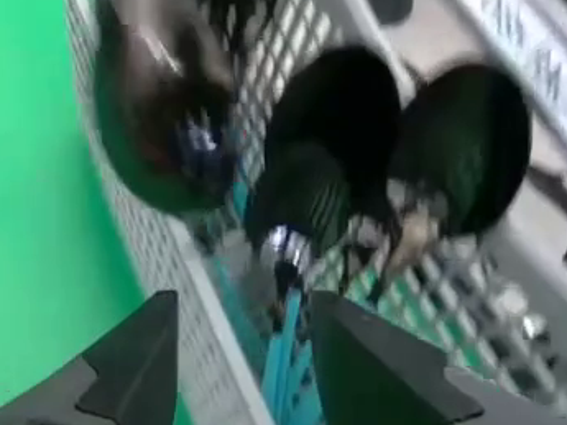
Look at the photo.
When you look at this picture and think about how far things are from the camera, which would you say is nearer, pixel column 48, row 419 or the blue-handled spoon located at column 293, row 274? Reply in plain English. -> Of pixel column 48, row 419 and the blue-handled spoon located at column 293, row 274, the one in front from the camera's view is pixel column 48, row 419.
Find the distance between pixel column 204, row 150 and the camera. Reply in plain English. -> Pixel column 204, row 150 is at a depth of 14.5 centimetres.
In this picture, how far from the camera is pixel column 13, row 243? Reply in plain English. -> The z-distance from the camera to pixel column 13, row 243 is 28.1 centimetres.
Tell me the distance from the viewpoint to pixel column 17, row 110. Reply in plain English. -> The z-distance from the camera to pixel column 17, row 110 is 32.5 centimetres.
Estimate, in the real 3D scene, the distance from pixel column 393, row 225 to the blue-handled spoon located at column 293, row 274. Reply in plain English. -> The Euclidean distance from pixel column 393, row 225 to the blue-handled spoon located at column 293, row 274 measures 3.6 centimetres.
